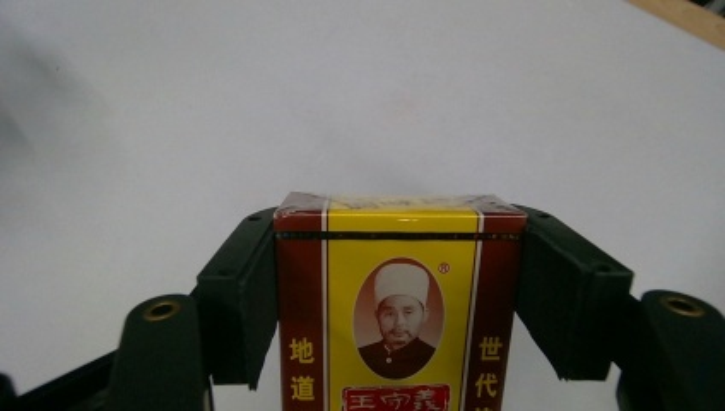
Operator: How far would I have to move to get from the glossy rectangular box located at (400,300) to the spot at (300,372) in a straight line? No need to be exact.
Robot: 3cm
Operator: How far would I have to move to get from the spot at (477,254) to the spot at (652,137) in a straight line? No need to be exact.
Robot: 23cm
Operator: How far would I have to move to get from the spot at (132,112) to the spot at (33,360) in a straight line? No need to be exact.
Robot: 15cm
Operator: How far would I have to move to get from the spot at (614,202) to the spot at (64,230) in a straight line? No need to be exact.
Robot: 32cm
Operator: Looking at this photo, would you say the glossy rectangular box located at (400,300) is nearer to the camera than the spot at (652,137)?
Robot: yes
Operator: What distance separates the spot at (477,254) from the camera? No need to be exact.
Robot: 9cm
